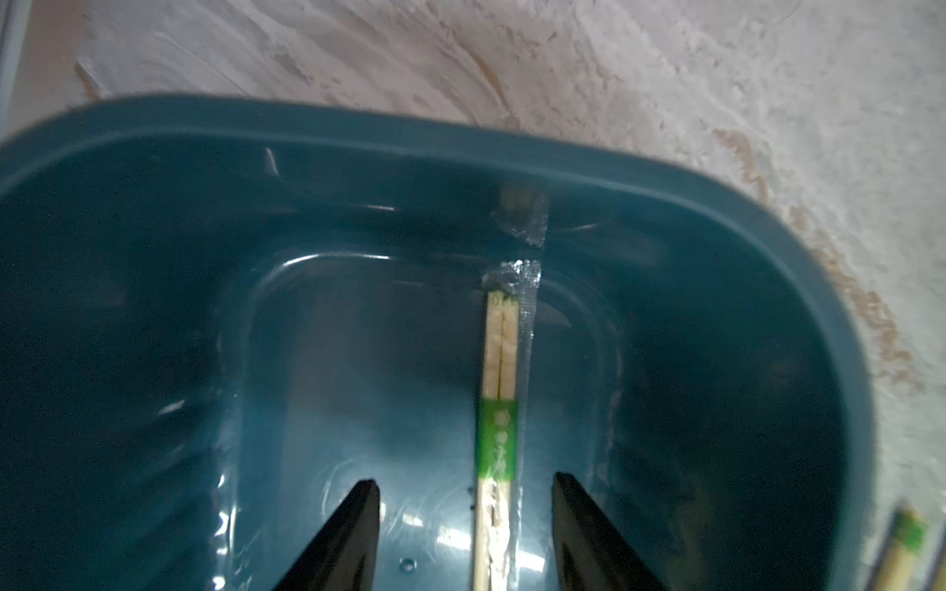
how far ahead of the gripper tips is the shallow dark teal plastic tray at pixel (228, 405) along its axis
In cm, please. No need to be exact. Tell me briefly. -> Roughly 3 cm.
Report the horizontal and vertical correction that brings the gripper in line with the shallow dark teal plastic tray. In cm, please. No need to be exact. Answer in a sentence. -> That's 8 cm to the left and 1 cm up.
